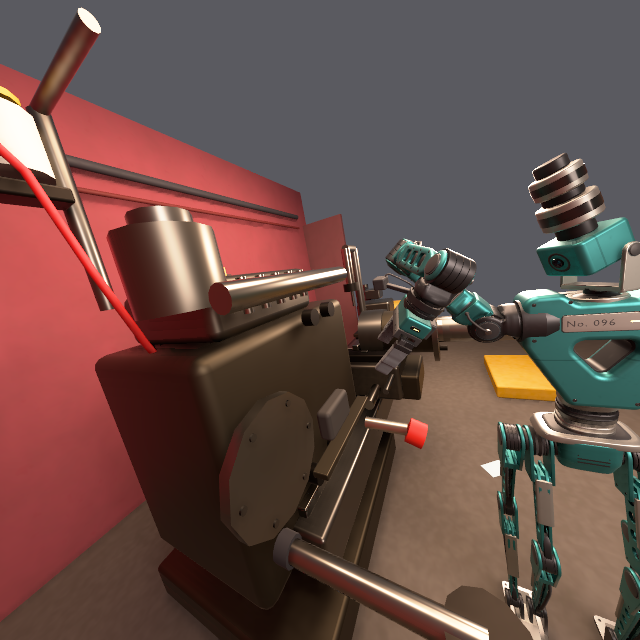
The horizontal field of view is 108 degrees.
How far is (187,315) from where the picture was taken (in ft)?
2.540

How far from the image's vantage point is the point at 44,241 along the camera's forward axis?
1.449m

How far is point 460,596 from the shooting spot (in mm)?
437

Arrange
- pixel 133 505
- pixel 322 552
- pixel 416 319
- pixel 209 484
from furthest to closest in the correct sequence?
pixel 133 505, pixel 209 484, pixel 322 552, pixel 416 319

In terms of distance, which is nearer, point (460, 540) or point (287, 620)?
point (287, 620)

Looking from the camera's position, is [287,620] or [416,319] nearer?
[416,319]

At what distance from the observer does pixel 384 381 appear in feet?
5.176

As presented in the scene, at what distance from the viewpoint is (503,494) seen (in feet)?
2.879

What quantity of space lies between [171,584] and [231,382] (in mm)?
1253

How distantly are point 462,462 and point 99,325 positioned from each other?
276.3 cm

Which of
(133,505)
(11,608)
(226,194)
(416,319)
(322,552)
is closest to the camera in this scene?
(416,319)

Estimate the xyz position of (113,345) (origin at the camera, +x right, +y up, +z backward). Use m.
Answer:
(-1.535, -0.190, -1.709)

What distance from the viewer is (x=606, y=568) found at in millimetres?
1001

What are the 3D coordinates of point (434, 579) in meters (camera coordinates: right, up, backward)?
(0.531, -1.204, -1.067)

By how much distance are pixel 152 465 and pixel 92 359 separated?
3.925 ft

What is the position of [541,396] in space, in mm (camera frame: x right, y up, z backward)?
(1986, -686, -2062)

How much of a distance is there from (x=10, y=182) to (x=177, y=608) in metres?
1.892

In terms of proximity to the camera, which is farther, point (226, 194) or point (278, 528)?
point (226, 194)

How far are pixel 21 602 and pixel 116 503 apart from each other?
1.613 feet

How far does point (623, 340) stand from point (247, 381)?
100.2cm

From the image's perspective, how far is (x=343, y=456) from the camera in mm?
1206

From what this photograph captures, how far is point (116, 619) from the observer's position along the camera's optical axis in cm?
113.7

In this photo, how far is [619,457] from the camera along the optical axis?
604 millimetres
